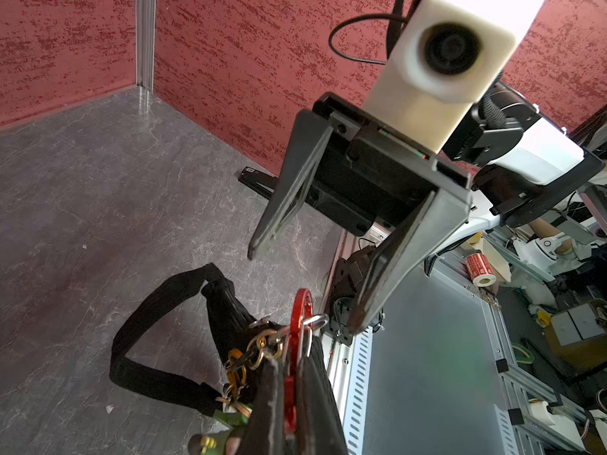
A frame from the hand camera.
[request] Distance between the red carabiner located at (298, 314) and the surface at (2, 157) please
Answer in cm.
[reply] I'd say 65.5 cm.
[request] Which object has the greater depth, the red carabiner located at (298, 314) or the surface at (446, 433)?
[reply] I'd go with the surface at (446, 433).
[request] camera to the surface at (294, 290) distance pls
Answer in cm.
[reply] Maybe 55.4 cm.
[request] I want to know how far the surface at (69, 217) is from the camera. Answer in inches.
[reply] 16.8 in.
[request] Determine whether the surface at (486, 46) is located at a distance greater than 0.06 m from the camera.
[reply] Yes
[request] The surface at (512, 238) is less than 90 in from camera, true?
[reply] Yes
